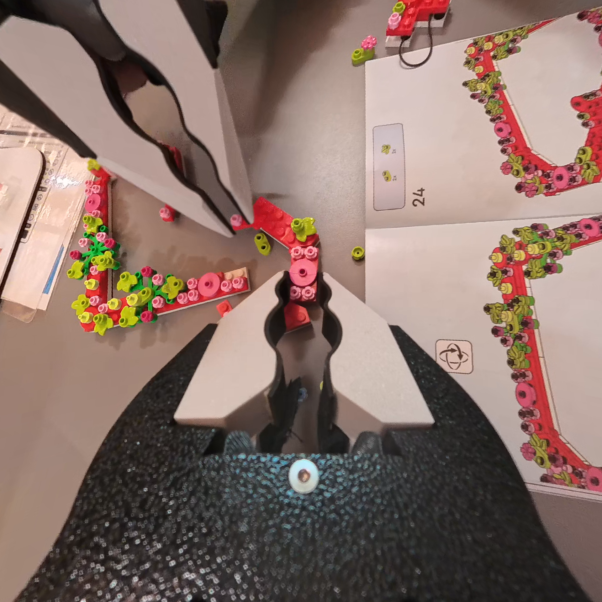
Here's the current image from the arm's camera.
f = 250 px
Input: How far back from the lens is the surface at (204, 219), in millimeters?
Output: 132 mm.
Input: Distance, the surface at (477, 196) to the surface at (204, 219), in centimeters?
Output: 15 cm.
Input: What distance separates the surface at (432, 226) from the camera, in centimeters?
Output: 14 cm.
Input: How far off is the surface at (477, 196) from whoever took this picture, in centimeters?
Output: 14 cm.
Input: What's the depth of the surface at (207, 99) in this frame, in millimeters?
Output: 108 mm.
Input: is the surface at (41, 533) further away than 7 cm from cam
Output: Yes.
